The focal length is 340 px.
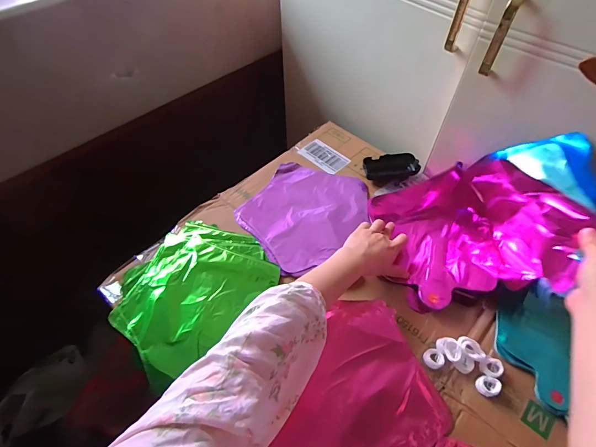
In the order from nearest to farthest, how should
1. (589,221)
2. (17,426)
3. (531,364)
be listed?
(589,221), (531,364), (17,426)

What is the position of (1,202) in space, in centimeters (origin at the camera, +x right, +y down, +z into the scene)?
(-67.9, -4.9, 78.6)

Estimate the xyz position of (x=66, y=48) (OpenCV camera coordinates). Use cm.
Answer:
(-46.0, -34.8, 68.2)

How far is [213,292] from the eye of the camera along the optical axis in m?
0.544

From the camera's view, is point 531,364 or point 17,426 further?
point 17,426

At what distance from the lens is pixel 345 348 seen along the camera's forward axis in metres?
0.484

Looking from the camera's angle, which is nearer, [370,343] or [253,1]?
[370,343]

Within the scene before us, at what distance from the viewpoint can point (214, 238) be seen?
0.614m

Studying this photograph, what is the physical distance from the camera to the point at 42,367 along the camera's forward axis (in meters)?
1.099

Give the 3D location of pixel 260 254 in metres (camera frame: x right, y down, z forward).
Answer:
(-0.063, 0.053, 0.580)

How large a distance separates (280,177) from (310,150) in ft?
0.363

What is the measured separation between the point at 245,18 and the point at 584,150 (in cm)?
83.8

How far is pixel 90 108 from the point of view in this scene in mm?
817

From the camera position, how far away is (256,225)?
2.028 feet

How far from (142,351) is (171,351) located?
41 millimetres

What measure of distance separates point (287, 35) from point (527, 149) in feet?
2.056

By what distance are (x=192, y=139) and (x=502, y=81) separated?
0.907 m

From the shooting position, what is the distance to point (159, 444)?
0.850ft

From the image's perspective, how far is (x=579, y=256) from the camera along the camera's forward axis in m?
0.419

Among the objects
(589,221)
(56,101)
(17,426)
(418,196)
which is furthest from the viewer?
(17,426)

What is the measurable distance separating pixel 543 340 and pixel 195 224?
585mm

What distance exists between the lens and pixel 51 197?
0.882 m

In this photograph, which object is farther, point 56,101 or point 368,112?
point 368,112
